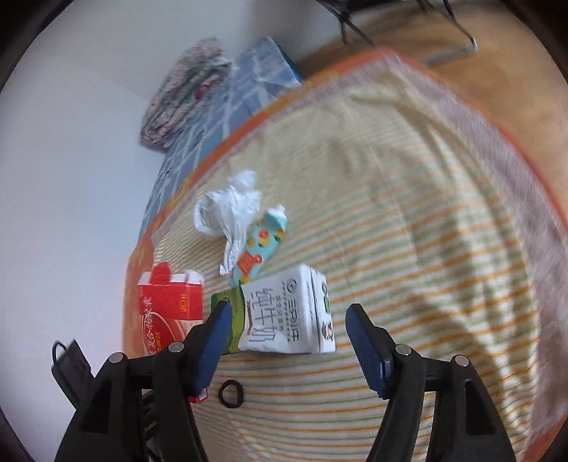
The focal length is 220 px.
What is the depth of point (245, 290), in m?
0.181
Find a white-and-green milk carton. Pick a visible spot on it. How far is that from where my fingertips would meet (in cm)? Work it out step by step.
Where the fingertips would meet: pixel (287, 307), depth: about 12.9 cm
White-and-green milk carton: pixel (287, 316), depth: about 14.9 cm
Forward = object depth - fingertip depth = 14.9 - 12.9 = 2.0 cm
Right of the fingertips: about 0.0 cm
Down from the fingertips: about 1.3 cm
Total distance = sqrt(forward^2 + right^2 + down^2) = sqrt(2.0^2 + 0.0^2 + 1.3^2) = 2.4 cm
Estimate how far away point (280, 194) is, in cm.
24.7
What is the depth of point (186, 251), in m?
0.357
